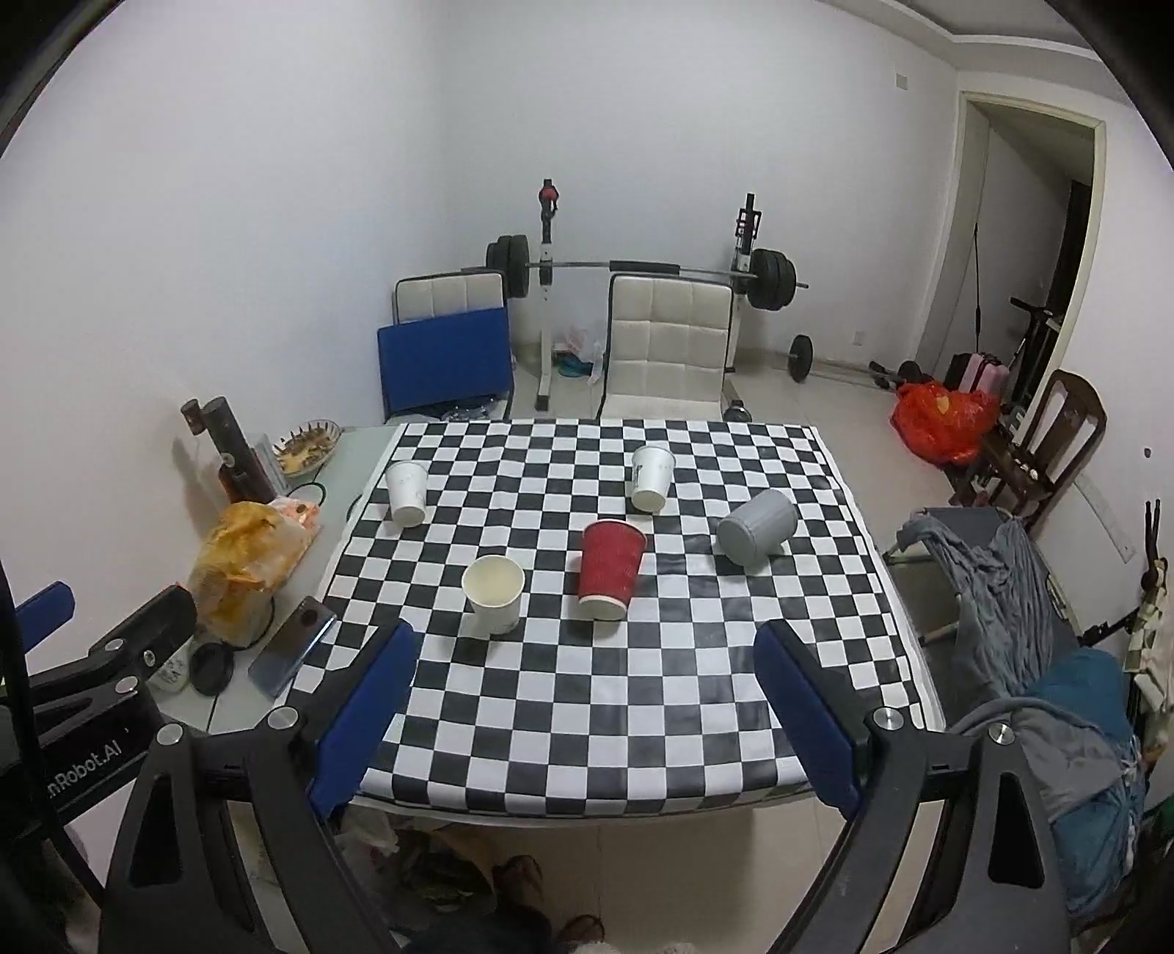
The longest side of the red cup at [613, 544] is approximately 13.5 cm.
The camera sees the checkered cloth at [577, 717] at a depth of 50.1 cm.
Between the grey cup at [764, 521] and the red cup at [613, 544], the distance is 23.0 cm.
